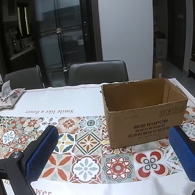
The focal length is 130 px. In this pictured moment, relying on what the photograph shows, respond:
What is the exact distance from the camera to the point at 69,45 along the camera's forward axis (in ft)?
4.937

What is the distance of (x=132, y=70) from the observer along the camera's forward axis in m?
1.519

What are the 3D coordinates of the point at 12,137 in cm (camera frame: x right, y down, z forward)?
(-36.4, 17.1, 47.1)

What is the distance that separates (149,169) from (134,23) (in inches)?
53.81

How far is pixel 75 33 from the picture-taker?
142.4cm

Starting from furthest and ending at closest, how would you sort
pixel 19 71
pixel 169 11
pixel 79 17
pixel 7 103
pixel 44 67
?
pixel 169 11
pixel 44 67
pixel 79 17
pixel 19 71
pixel 7 103

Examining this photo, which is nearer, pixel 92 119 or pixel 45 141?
pixel 45 141

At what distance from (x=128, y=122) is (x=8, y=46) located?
3010 mm

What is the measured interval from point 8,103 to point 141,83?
699 millimetres

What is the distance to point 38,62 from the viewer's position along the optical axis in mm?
1627

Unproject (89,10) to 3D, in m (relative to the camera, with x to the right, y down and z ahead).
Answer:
(-0.114, -0.945, 1.249)

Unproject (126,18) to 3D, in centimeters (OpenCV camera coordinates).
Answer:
(28.5, -82.4, 120.6)

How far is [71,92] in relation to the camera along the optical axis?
73.5 centimetres

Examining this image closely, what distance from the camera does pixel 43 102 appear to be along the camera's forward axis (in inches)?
27.00

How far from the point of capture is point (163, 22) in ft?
9.537

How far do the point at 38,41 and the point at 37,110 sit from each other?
1239 millimetres

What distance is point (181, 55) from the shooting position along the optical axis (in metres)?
2.454

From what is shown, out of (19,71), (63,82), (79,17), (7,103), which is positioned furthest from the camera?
(63,82)

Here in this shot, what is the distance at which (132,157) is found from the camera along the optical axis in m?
0.353

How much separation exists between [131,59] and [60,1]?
43.26 inches

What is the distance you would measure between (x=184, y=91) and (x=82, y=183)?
638 mm

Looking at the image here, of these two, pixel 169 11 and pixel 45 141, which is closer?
pixel 45 141

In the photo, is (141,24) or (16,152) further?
(141,24)
